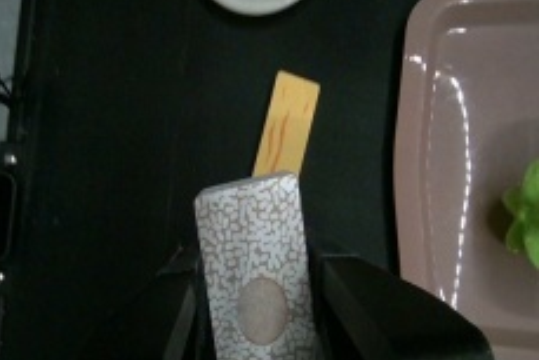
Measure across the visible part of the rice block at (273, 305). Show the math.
True size ~ 3.2 cm
Opposite edges: (211, 314), (309, 300)
Apparent size = sqrt((309 - 211)**2 + (314 - 300)**2) = 99 px
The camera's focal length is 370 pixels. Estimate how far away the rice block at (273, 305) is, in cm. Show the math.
Distance from the camera = focal length * true size / apparent size = 370 * 3.2 / 99 = 12.0 cm
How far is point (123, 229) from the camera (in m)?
0.267
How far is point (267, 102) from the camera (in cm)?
25.0
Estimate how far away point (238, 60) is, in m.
0.260
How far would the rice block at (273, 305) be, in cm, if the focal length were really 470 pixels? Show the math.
Distance from the camera = focal length * true size / apparent size = 470 * 3.2 / 99 = 15.2 cm
